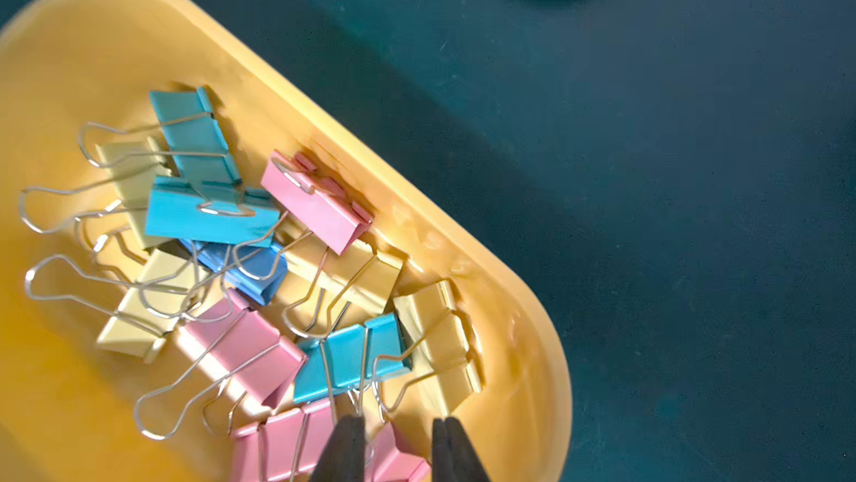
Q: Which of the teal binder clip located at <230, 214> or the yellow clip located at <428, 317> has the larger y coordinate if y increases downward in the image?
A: the yellow clip
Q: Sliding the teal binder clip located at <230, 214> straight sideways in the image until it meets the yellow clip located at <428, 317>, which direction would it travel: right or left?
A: right
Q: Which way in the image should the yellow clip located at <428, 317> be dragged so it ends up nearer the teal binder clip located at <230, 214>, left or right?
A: left
